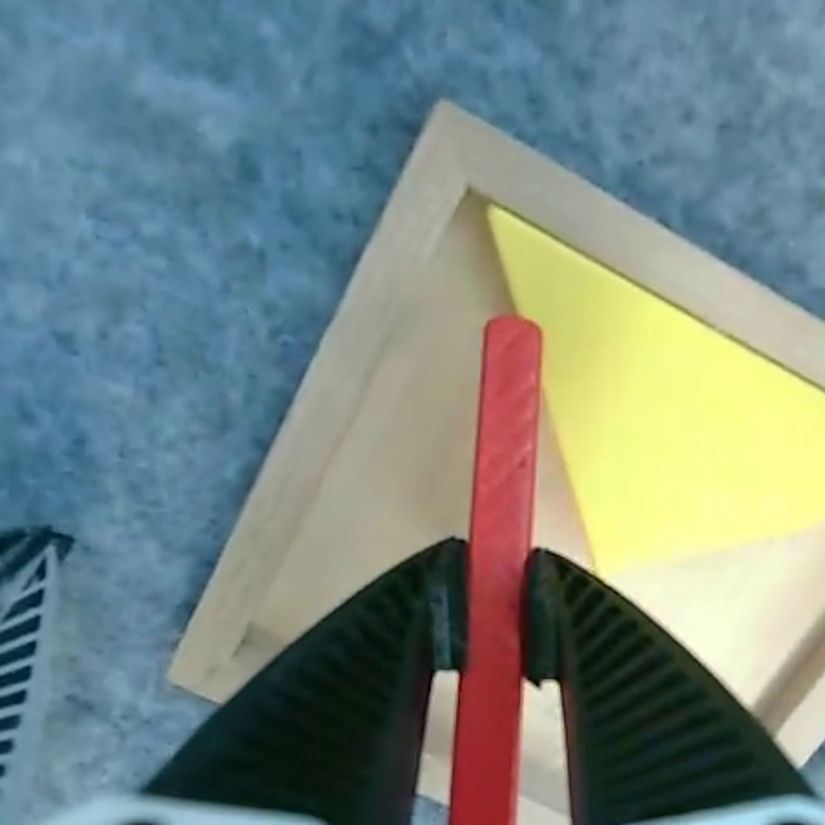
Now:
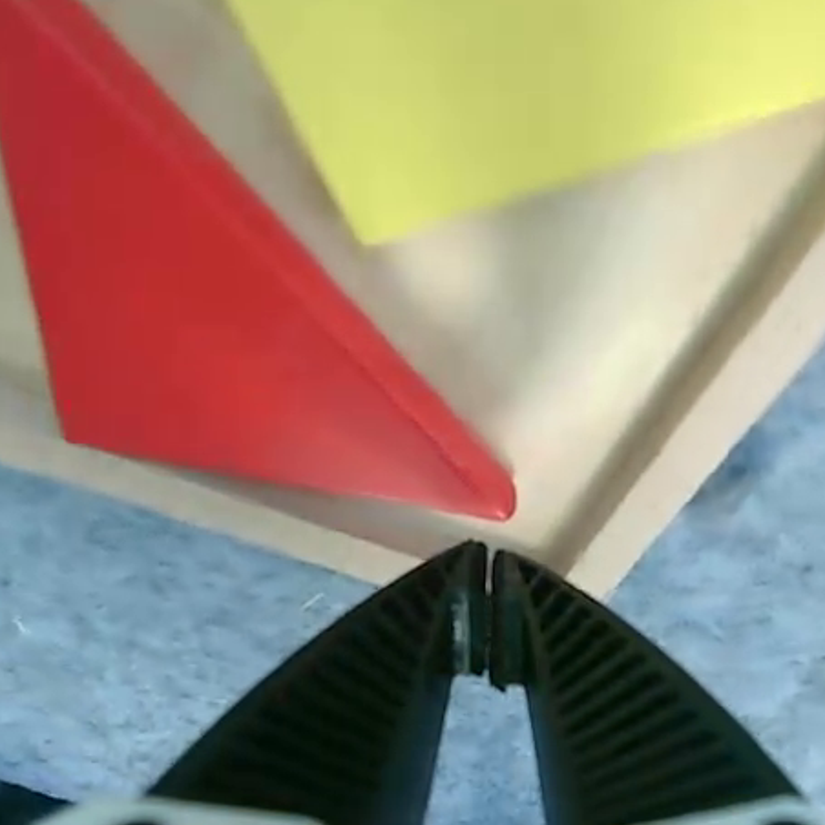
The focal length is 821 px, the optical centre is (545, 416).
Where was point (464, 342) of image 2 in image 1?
hidden
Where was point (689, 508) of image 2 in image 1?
hidden
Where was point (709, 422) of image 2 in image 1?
[815, 708]
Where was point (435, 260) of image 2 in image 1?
[627, 580]
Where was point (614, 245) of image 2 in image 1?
[751, 577]
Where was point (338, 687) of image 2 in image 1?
on the gripper
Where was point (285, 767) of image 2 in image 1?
on the gripper
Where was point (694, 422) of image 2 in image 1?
[804, 708]
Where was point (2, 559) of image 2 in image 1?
hidden
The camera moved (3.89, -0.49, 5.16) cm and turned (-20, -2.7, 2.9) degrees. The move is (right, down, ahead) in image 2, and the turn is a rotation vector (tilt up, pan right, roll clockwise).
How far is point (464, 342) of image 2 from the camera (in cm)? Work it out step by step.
In image 1: hidden, so can't triangulate
Depth: about 11.9 cm
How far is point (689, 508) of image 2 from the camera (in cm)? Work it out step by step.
In image 1: hidden, so can't triangulate
Depth: about 13.9 cm
